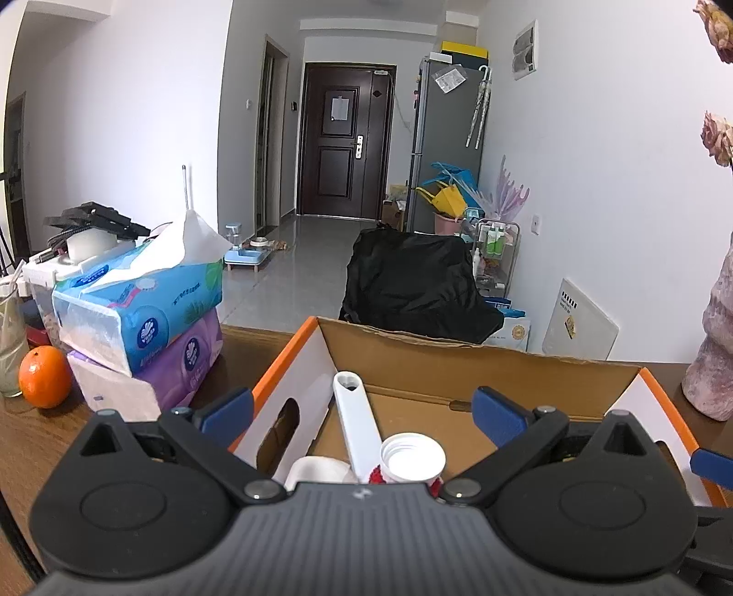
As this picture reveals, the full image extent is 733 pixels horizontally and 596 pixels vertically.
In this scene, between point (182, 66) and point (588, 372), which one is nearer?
point (588, 372)

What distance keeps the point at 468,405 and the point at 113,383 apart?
1.026 ft

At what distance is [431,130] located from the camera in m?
2.50

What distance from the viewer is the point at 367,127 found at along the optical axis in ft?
13.36

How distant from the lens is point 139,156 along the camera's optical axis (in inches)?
84.48

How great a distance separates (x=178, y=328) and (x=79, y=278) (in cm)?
10.3

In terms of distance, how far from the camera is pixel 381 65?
3646mm

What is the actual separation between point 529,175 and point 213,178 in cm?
213.9

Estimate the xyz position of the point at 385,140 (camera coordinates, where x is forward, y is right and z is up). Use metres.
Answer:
(4.128, 0.273, 2.147)

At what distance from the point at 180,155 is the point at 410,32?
3.18 m

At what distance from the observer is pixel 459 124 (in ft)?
8.04

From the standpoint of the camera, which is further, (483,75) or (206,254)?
(483,75)

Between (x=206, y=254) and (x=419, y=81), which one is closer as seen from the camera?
(x=206, y=254)

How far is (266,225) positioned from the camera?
3725 millimetres

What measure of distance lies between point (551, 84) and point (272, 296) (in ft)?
6.95

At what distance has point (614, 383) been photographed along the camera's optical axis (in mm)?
267

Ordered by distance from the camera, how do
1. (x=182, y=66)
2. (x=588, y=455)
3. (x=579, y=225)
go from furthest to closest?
(x=182, y=66)
(x=579, y=225)
(x=588, y=455)

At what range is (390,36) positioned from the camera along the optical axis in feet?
11.21

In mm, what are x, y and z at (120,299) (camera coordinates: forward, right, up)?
(197, -171, 4)

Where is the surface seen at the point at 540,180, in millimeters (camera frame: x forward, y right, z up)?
(1496, 896, 631)

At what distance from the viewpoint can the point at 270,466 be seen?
195mm

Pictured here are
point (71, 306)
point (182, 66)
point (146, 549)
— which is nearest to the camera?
point (146, 549)

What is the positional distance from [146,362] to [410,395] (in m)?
0.23
